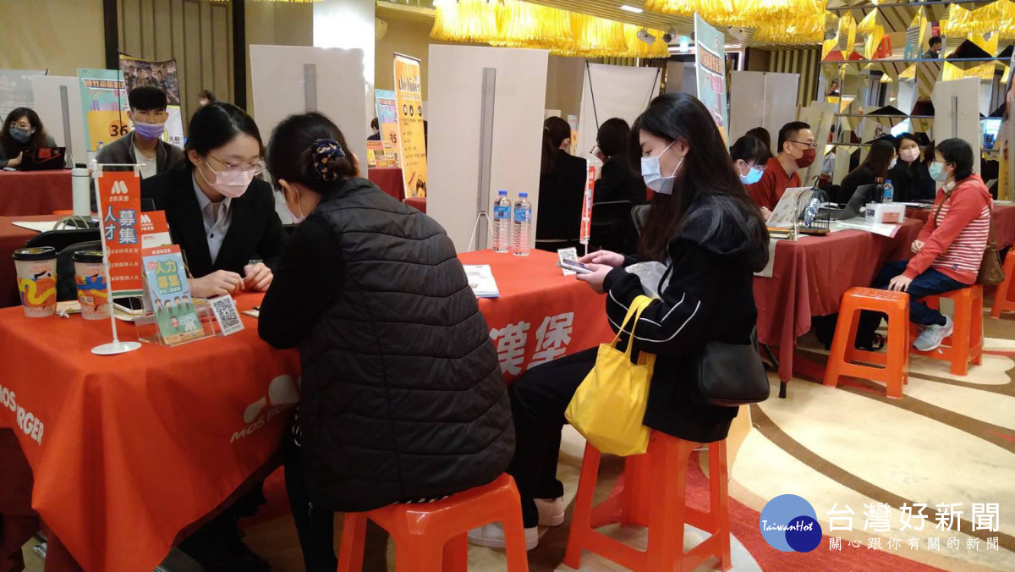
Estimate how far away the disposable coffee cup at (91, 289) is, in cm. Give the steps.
Opposite edges: (87, 249), (94, 319)
Real size ≈ 16.7 cm
Apparent size = √((94 - 87)² + (319 - 249)²) = 70 px
Focal length ≈ 750 px
Distance = focal length · real size / apparent size = 750 · 16.7 / 70 = 178.9 cm
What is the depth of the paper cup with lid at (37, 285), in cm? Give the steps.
Opposite edges: (34, 247), (36, 317)
Real size ≈ 16.7 cm
Apparent size = √((36 - 34)² + (317 - 247)²) = 70 px
Distance = focal length · real size / apparent size = 750 · 16.7 / 70 = 178.9 cm
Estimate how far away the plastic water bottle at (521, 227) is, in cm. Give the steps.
Opposite edges: (523, 192), (521, 255)
Real size ≈ 25.5 cm
Apparent size = √((523 - 521)² + (255 - 192)²) = 63 px
Distance = focal length · real size / apparent size = 750 · 25.5 / 63 = 303.6 cm
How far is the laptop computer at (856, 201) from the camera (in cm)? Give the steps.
Opposite edges: (838, 218), (877, 185)
Real size ≈ 33.3 cm
Apparent size = √((877 - 838)² + (218 - 185)²) = 51 px
Distance = focal length · real size / apparent size = 750 · 33.3 / 51 = 489.7 cm
